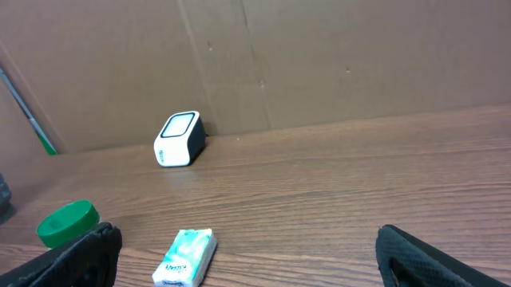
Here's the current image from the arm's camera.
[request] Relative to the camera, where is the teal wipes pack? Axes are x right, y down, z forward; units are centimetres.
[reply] [-8.2, 14.4, 28.7]
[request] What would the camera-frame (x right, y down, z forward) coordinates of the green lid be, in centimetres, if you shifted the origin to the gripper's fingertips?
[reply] [-22.9, 6.4, 23.6]
